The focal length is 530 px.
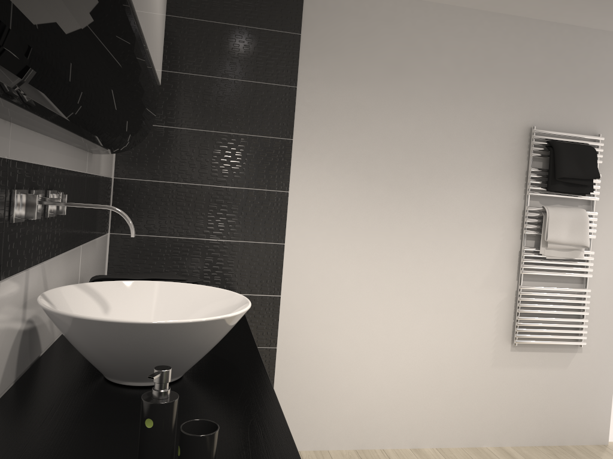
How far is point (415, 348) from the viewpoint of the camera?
3.01m

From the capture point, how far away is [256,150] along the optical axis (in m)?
2.79

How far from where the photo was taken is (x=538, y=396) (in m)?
3.18

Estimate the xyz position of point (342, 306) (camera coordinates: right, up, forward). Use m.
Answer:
(0.20, -0.52, 2.92)

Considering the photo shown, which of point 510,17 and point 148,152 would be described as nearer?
point 148,152

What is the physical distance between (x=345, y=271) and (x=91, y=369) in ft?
5.43

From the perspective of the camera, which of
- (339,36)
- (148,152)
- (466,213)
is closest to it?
(148,152)

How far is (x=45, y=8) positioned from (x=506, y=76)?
287cm

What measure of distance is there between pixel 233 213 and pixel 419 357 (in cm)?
134

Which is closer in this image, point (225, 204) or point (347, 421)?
point (225, 204)

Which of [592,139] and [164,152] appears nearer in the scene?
[164,152]

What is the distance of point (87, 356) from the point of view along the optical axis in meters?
1.33

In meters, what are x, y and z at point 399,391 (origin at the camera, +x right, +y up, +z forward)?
(0.53, -1.02, 3.00)

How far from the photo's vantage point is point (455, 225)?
3034 mm

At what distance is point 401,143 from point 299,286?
0.98 m

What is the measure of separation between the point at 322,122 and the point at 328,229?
22.7 inches

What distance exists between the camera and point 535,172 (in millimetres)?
3127

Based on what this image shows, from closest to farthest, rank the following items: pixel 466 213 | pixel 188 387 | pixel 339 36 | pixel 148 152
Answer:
1. pixel 188 387
2. pixel 148 152
3. pixel 339 36
4. pixel 466 213

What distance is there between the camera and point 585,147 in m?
3.09

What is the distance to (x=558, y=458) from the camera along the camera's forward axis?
305cm

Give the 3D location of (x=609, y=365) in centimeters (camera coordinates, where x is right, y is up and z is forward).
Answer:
(187, -95, 327)

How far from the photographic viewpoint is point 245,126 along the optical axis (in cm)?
277

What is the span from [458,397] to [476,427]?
220 millimetres
